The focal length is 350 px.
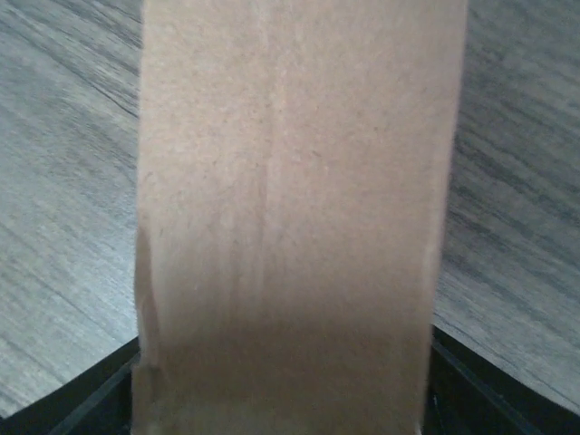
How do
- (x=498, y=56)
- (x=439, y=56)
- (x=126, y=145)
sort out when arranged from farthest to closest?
1. (x=126, y=145)
2. (x=498, y=56)
3. (x=439, y=56)

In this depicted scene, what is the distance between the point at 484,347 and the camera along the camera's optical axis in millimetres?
143

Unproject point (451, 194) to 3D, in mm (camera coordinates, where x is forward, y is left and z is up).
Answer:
(139, -64, 9)

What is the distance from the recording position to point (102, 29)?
15.6cm

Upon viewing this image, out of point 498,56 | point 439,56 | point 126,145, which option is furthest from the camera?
point 126,145

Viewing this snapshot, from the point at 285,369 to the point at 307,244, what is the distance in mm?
25

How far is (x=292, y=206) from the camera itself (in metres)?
0.06

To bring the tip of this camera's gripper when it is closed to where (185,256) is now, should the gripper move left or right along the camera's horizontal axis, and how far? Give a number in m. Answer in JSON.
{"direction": "left", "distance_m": 0.020}

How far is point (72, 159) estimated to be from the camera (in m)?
0.17

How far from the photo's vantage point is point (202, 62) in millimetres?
60

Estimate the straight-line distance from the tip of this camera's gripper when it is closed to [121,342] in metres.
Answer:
0.12

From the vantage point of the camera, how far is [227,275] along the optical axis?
6.5 cm

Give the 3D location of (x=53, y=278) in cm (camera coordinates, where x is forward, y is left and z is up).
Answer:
(17.4, 11.7, -3.0)

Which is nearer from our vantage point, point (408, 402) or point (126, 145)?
point (408, 402)

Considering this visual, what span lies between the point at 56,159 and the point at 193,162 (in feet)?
0.46

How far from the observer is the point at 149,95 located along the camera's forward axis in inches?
2.42

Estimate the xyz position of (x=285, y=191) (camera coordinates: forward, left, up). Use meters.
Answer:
(0.062, 0.000, 0.005)

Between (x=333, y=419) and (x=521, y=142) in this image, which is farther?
(x=521, y=142)

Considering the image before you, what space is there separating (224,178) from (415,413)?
0.06m

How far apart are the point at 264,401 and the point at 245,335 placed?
14mm

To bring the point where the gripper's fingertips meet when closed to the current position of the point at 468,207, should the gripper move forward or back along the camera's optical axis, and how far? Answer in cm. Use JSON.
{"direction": "forward", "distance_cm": 4.3}

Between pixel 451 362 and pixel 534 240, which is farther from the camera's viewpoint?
pixel 534 240

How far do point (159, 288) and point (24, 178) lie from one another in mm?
152

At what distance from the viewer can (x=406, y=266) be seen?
0.208 feet

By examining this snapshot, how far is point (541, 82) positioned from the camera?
0.13 m

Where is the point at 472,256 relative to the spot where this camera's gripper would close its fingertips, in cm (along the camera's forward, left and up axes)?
(4.5, -7.2, 1.9)

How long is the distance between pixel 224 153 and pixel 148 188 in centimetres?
1.5
